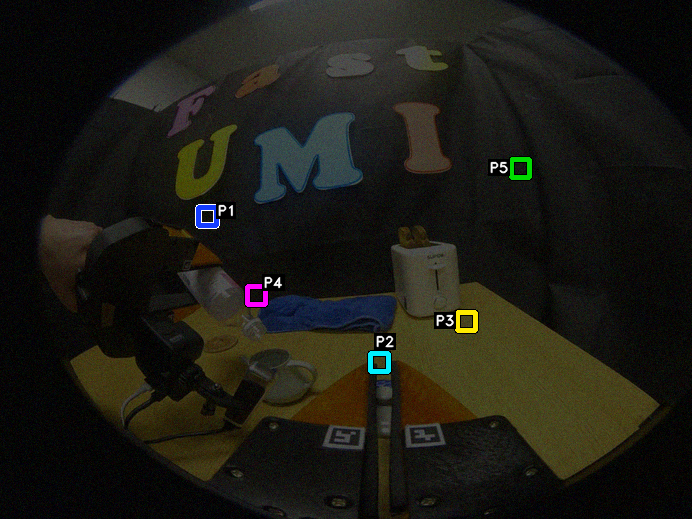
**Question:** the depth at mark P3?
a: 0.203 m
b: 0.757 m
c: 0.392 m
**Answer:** c: 0.392 m

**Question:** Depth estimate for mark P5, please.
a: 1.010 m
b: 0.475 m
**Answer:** b: 0.475 m

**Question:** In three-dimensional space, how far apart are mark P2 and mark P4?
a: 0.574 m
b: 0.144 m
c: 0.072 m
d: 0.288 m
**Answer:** a: 0.574 m

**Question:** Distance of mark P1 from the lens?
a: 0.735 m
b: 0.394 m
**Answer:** a: 0.735 m

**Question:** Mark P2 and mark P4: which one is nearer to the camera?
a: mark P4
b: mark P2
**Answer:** b: mark P2

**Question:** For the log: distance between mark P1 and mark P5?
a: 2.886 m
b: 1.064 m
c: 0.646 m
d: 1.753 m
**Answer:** b: 1.064 m

